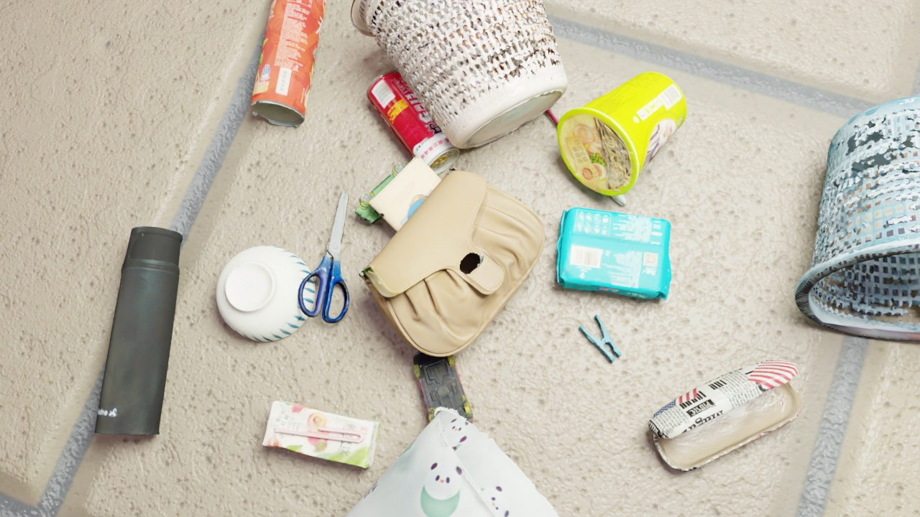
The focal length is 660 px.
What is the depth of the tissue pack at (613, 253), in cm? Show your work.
Edges: (556, 253), (669, 253)
Physical span across the line of sight ≈ 12.9 cm
Apparent span = 669 − 556 = 113 px
Distance = focal length × physical span ÷ apparent span = 660 × 12.9 ÷ 113 = 75.3 cm
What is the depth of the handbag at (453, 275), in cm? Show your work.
Edges: (518, 200), (401, 335)
Physical span across the line of sight ≈ 20.0 cm
Apparent span = √((518 − 401)² + (335 − 200)²) = 179 px
Distance = focal length × physical span ÷ apparent span = 660 × 20.0 ÷ 179 = 73.7 cm
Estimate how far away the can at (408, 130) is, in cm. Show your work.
Edges: (376, 78), (448, 169)
Physical span across the line of sight ≈ 14.3 cm
Apparent span = √((448 − 376)² + (169 − 78)²) = 116 px
Distance = focal length × physical span ÷ apparent span = 660 × 14.3 ÷ 116 = 81.4 cm
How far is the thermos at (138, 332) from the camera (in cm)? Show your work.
Edges: (155, 227), (125, 435)
Physical span across the line of sight ≈ 25.4 cm
Apparent span = √((155 − 125)² + (435 − 227)²) = 210 px
Distance = focal length × physical span ÷ apparent span = 660 × 25.4 ÷ 210 = 79.8 cm
